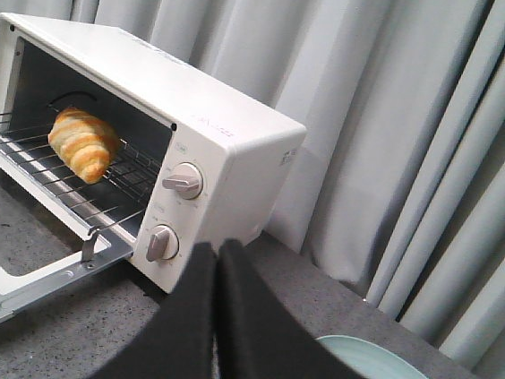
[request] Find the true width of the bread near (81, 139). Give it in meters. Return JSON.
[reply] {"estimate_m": 0.085}
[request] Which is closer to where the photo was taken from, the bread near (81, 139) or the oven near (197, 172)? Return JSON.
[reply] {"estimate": "oven"}
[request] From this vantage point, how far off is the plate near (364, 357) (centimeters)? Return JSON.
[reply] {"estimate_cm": 51.1}
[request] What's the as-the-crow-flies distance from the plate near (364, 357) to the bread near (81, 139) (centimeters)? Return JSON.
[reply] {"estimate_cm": 41.5}
